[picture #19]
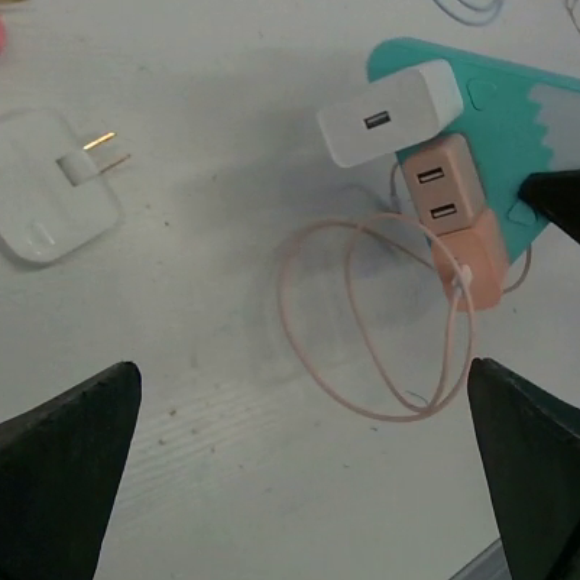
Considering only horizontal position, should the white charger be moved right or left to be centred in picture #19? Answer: right
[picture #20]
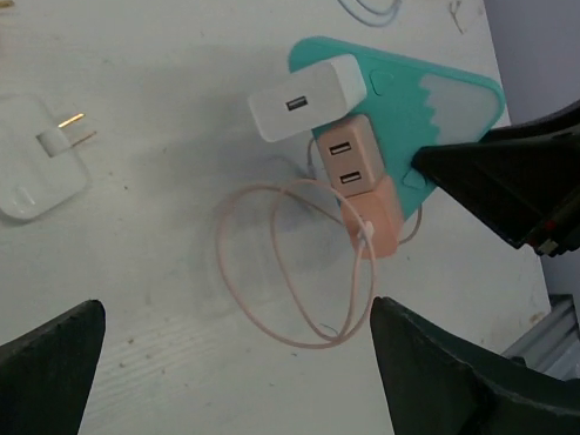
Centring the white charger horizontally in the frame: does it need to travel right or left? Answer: right
